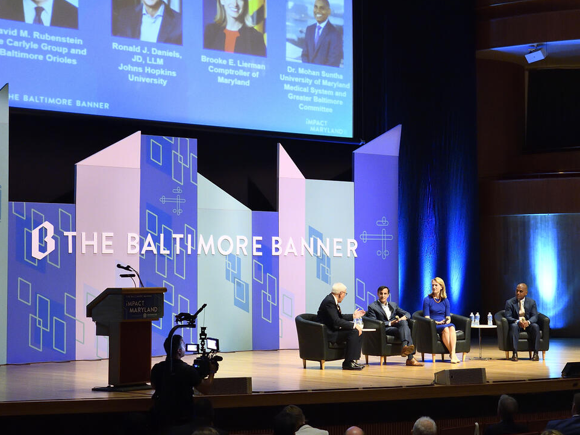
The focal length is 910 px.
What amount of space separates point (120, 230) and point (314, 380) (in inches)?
129

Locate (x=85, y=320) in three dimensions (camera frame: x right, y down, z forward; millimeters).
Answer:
(-2189, 1101, 9863)

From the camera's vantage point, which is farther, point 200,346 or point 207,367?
point 200,346

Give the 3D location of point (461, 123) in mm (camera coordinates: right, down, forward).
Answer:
(2571, -1412, 13556)

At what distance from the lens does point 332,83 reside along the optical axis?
11.7m

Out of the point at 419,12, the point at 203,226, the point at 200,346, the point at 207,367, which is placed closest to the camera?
the point at 207,367

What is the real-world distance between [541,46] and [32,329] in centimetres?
856

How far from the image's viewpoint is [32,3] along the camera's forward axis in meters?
9.39

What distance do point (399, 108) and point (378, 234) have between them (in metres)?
1.93

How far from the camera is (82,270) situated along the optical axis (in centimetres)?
984

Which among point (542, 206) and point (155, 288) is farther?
point (542, 206)

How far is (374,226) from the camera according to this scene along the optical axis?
39.9 feet

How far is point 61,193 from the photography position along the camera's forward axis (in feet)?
32.8

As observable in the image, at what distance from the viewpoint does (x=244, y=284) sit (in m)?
11.0

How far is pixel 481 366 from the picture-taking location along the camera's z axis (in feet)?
29.9

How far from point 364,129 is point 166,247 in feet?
11.5

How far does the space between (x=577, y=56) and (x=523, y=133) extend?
4.89 ft

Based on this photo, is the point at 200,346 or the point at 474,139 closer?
the point at 200,346

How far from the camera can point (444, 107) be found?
13341 mm

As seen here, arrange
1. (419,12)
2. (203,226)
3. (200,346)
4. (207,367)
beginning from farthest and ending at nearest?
(419,12) > (203,226) > (200,346) > (207,367)

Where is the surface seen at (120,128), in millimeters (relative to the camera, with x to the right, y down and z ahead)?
(-1923, -1014, 10358)

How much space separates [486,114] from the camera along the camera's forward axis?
14155mm

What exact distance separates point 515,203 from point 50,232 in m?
7.13
